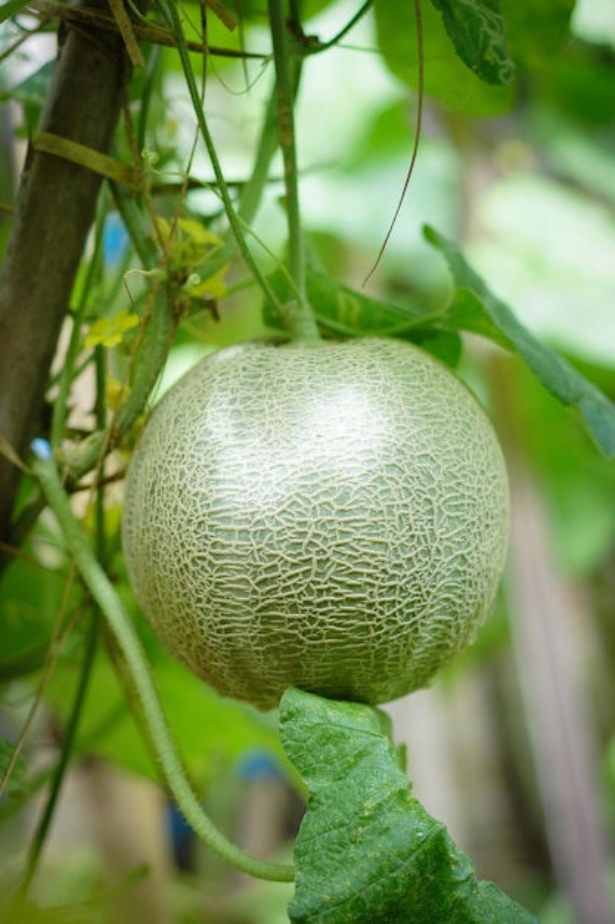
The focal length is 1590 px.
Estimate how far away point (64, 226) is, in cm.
64.3
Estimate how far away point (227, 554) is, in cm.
58.3
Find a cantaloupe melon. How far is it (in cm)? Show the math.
Position in the image: (316, 518)
Opposite edges: (127, 551), (505, 486)
Apparent span = √((505 - 127)² + (551 - 486)²) = 384 px
Real span ≈ 14.3 cm
Distance = focal length × real span / apparent span = 1590 × 14.3 / 384 = 59.2 cm
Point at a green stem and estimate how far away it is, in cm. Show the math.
Position in the image: (146, 684)
Opposite edges: (37, 462), (247, 873)
Apparent span = √((247 - 37)² + (873 - 462)²) = 462 px
Real span ≈ 17.5 cm
Distance = focal length × real span / apparent span = 1590 × 17.5 / 462 = 60.2 cm
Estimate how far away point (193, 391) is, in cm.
61.6
